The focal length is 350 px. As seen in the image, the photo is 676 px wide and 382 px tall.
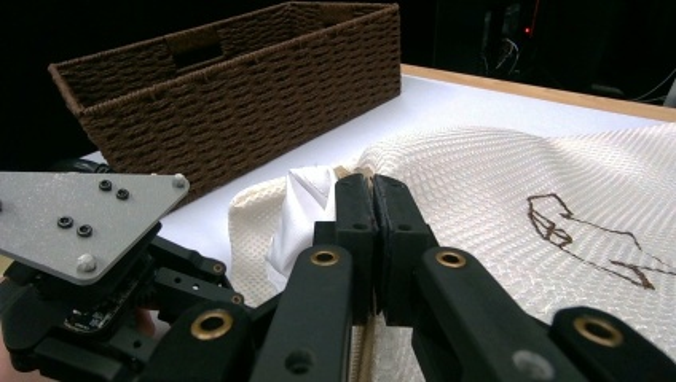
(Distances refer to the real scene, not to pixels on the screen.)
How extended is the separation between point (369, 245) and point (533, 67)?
1.908 metres

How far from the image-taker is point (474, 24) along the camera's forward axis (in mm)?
1410

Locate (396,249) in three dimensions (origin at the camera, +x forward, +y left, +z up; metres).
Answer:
(0.077, -0.013, -0.013)

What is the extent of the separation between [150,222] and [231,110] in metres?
0.235

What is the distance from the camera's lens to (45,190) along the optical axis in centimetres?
12.3

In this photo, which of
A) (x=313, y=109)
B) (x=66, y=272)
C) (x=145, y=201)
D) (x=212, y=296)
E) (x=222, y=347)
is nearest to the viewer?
(x=222, y=347)

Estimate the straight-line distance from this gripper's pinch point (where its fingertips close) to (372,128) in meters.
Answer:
0.334

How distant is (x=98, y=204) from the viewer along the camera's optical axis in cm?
13.0

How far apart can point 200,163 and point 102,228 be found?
0.775 feet

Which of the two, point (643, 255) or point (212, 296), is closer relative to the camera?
point (212, 296)

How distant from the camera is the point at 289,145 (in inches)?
16.17

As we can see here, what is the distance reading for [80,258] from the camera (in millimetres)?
112

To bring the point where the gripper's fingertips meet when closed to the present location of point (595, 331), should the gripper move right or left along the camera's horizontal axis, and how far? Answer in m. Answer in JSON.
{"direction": "right", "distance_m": 0.032}

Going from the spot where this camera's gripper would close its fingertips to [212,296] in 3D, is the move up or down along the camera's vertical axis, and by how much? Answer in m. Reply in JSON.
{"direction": "down", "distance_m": 0.052}

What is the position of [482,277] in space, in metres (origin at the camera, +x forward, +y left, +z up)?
(0.064, -0.027, -0.016)

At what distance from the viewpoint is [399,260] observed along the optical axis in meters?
0.078

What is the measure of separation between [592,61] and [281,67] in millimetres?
1461

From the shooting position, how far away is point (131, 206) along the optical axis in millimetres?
136

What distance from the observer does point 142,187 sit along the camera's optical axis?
144 millimetres

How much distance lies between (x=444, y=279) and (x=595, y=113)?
16.99 inches

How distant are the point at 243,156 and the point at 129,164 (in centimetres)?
10.8

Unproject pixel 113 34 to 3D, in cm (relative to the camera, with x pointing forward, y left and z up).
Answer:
(70.0, 45.5, 31.9)

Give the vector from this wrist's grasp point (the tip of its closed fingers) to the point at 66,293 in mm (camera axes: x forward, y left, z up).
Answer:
(21, 114, -33)

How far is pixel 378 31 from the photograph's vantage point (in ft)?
1.406

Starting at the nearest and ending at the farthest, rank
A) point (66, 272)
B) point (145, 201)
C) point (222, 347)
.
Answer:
point (222, 347), point (66, 272), point (145, 201)

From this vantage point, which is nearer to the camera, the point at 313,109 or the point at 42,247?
the point at 42,247

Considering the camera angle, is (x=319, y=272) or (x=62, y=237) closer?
(x=319, y=272)
